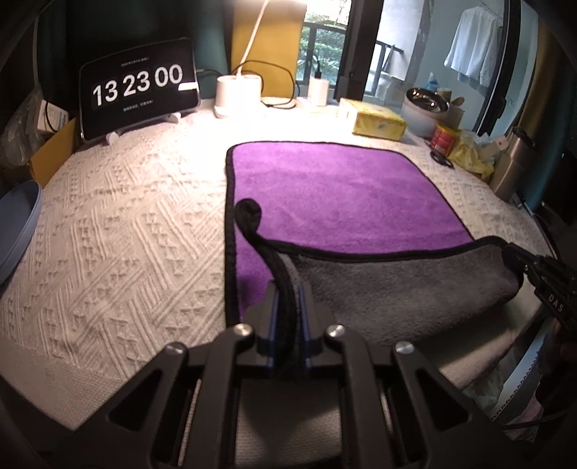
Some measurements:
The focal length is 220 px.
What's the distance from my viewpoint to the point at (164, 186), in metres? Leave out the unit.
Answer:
0.22
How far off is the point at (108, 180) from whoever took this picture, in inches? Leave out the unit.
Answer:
9
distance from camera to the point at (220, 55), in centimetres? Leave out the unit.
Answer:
34
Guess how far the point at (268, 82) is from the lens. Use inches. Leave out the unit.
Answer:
16
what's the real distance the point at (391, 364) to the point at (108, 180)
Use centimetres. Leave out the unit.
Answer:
33
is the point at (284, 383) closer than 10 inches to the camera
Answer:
yes
